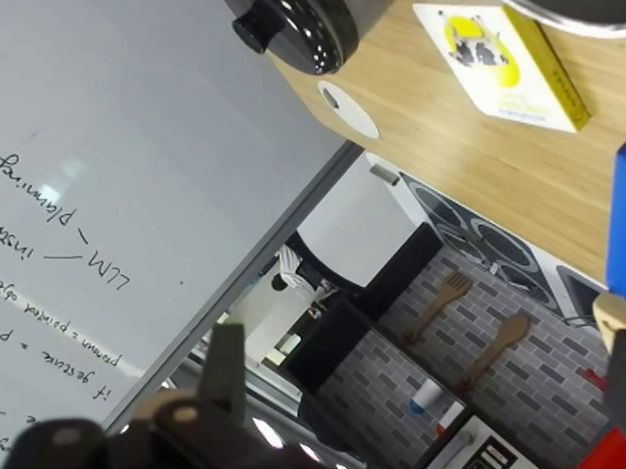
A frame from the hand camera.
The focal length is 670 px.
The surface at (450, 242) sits 1.256 m from the camera.
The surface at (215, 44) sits 1.307 m from the camera.
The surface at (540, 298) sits 1.117 m from the camera.
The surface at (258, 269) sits 1.516 m from the camera.
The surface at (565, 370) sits 1.120 m from the camera.
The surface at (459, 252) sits 1.260 m from the camera.
